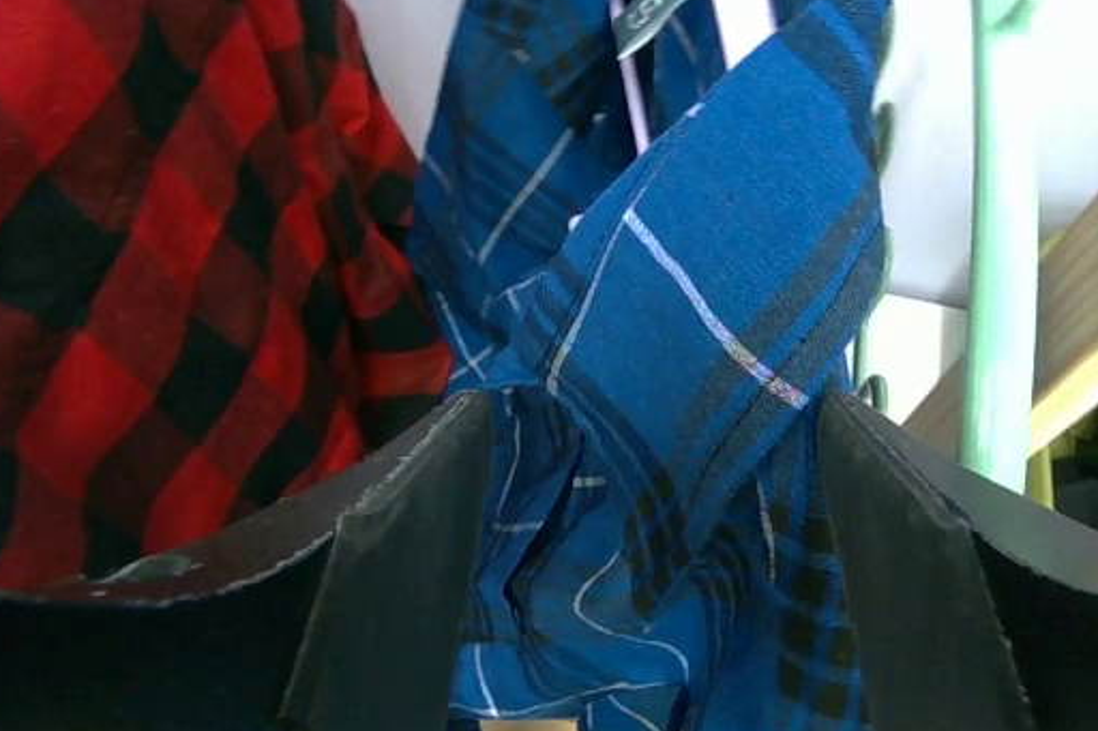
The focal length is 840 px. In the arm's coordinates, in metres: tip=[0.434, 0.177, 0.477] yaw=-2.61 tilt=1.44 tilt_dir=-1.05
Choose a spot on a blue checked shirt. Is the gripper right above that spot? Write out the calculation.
Blue checked shirt: at (676, 294)
Spot straight below the gripper: (652, 410)
Gap right in the image ≈ 0.002 m
Gap up in the image ≈ 0.009 m
Image right, in the arm's axes = (cos(yaw), sin(yaw)) = (cos(-2.61), sin(-2.61)) = (-0.862, -0.507)
Image up, in the arm's axes = (-sin(yaw), cos(yaw)) = (0.507, -0.862)
Move = gap right · image right + gap up · image up = 0.002 · (-0.862, -0.507) + 0.009 · (0.507, -0.862) = (0.003, -0.009) m
New position = tip + move = (0.434, 0.177) + (0.003, -0.009) = (0.437, 0.168) m
Length of the move = √(0.003² + (-0.009)²) = 0.009 m
Lined up (within 0.02 m)? 0.009 < 0.02, so yes
